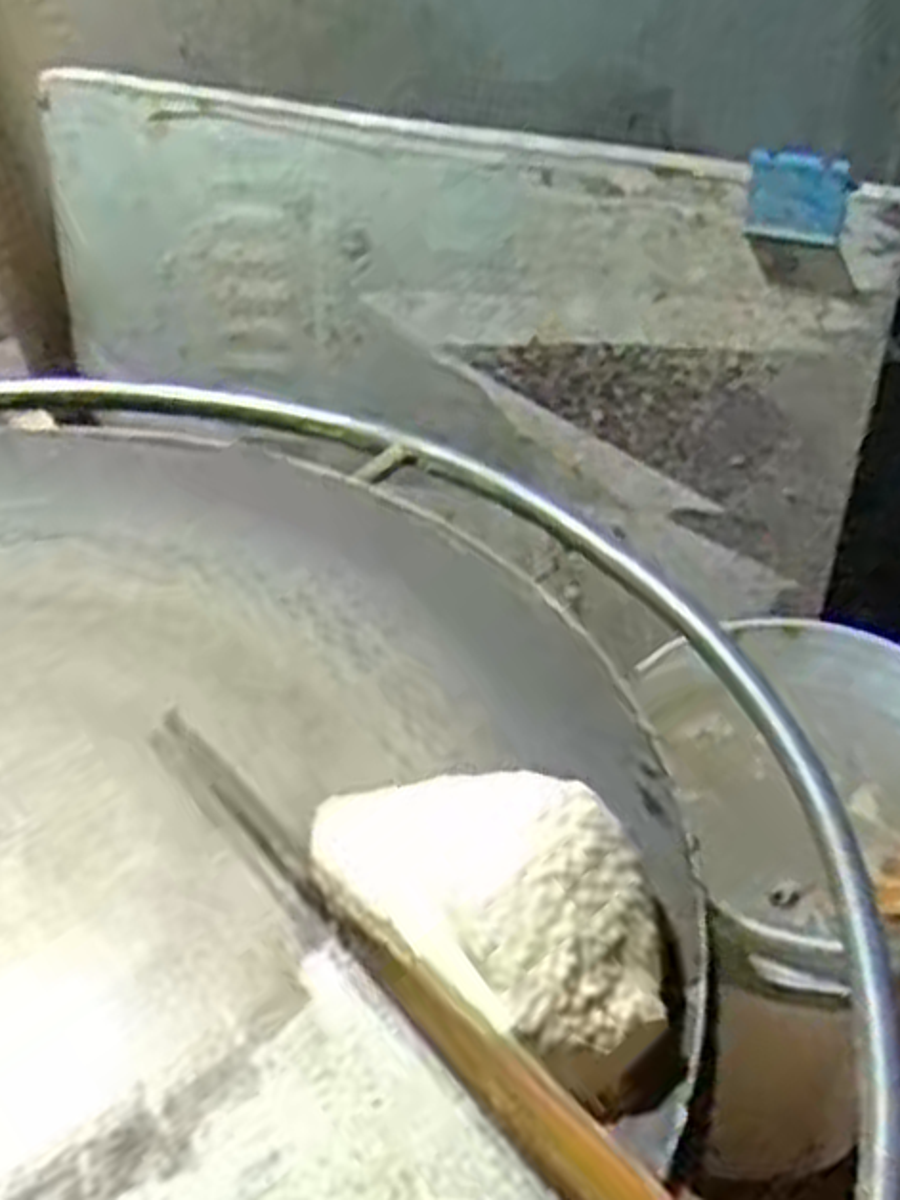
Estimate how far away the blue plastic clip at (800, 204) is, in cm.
99.3
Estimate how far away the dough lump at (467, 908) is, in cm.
59.3
